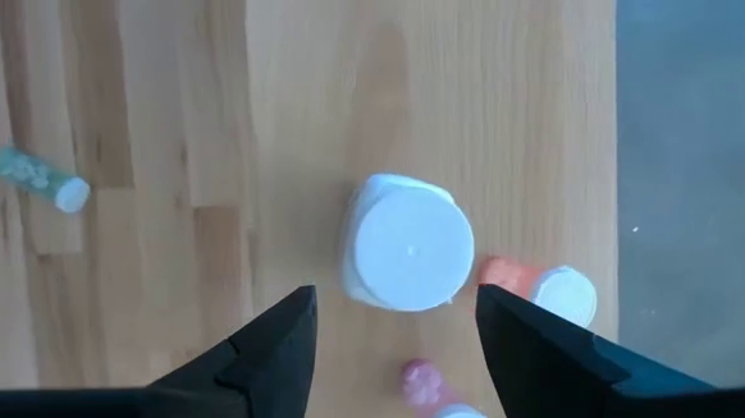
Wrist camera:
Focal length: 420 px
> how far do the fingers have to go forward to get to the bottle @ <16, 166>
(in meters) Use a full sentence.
Ignoring sideways offset, the bottle @ <16, 166> is ahead of the fingertips along the gripper's pointing direction by 0.217 m.
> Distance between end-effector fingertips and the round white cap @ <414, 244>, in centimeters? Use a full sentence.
The gap between the jaw tips and the round white cap @ <414, 244> is about 2.6 cm.
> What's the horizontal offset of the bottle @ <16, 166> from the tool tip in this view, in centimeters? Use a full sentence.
The left/right displacement of the bottle @ <16, 166> relative to the tool tip is 28.1 cm to the left.
